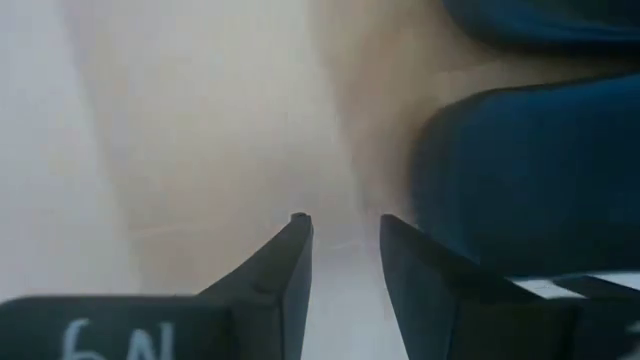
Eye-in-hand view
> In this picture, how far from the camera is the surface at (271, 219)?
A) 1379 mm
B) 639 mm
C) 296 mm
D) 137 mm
D) 137 mm
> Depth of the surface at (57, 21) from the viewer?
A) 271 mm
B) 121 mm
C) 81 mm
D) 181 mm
B) 121 mm
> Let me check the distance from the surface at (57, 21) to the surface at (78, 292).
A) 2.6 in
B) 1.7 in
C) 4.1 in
C) 4.1 in
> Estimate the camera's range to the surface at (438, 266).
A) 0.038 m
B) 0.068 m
B) 0.068 m
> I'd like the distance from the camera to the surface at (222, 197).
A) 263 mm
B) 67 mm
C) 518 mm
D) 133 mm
D) 133 mm
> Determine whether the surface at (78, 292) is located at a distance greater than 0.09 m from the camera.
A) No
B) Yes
B) Yes
